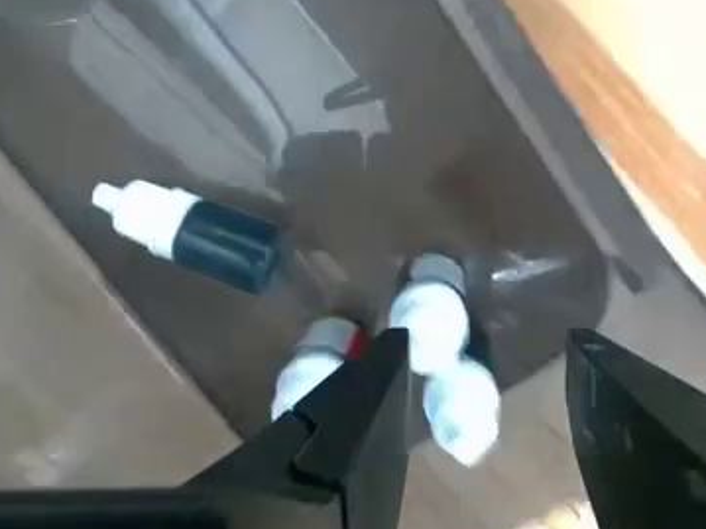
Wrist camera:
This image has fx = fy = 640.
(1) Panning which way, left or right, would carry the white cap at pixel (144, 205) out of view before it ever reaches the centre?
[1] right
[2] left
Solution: [1]
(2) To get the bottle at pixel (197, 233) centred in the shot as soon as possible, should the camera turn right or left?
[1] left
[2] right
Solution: [1]
